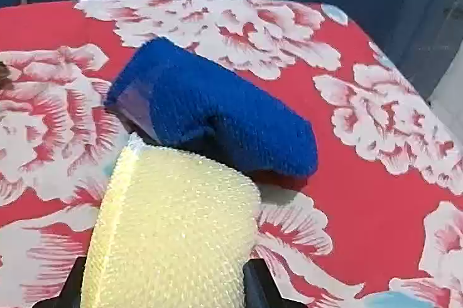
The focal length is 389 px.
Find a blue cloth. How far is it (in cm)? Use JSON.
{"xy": [215, 109], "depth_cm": 12.7}
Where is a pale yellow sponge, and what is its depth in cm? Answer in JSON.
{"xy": [171, 272], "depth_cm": 10.5}
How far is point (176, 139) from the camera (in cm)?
13.7
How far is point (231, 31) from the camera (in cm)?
24.3
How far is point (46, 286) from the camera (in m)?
0.125
